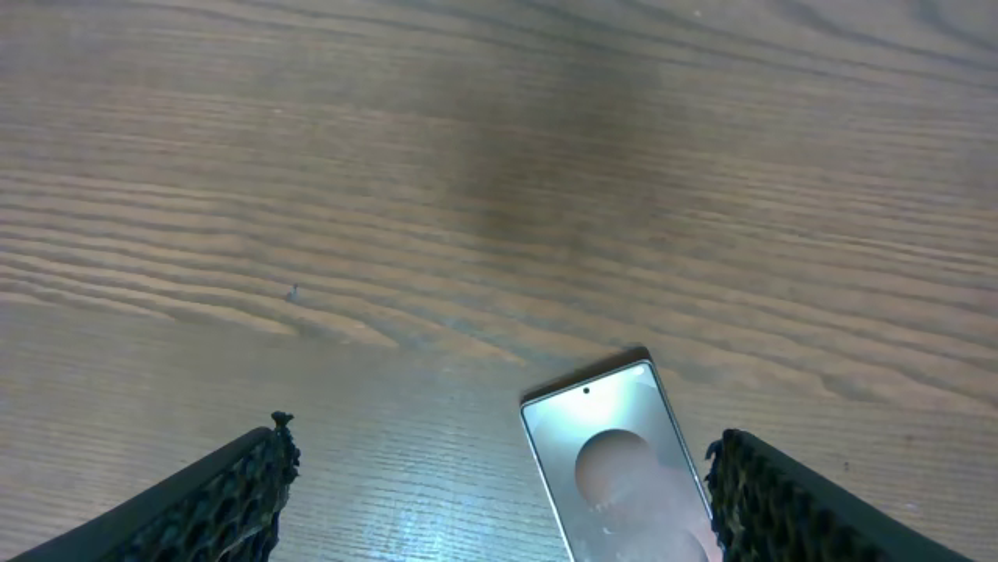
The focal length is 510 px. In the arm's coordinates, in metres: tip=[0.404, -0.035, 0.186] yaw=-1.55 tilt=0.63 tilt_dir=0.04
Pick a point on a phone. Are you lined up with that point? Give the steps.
Phone: at (615, 462)
Spot straight below the gripper: (504, 399)
Offset right in the picture ≈ 0.059 m
Offset up in the picture ≈ -0.032 m
Picture right, in the arm's axes = (cos(yaw), sin(yaw)) = (cos(-1.55), sin(-1.55)) = (0.021, -1.000)
Picture up, in the arm's axes = (-sin(yaw), cos(yaw)) = (1.000, 0.021)
Move = offset right · picture right + offset up · picture up = 0.059 · (0.021, -1.000) + (-0.032) · (1.000, 0.021) = (-0.031, -0.060) m
Goal = tip + move = (0.404, -0.035) + (-0.031, -0.060) = (0.373, -0.095) m
Length of the move = √((-0.031)² + (-0.060)²) = 0.068 m
Lined up (within 0.02 m)? 0.068 ≥ 0.02, so no
